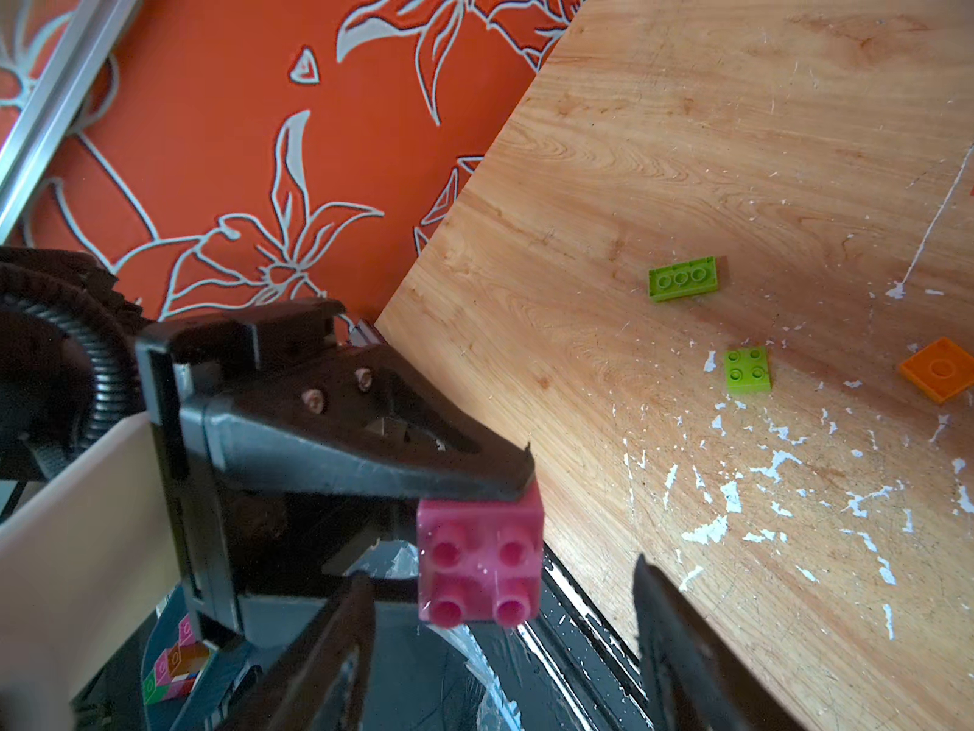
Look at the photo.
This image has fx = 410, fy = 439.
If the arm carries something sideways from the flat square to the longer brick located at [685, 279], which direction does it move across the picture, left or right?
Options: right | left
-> left
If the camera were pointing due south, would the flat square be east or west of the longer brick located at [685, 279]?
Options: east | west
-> west
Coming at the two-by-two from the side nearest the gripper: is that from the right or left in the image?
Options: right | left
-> left
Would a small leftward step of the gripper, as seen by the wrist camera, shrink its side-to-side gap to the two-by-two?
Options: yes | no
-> no
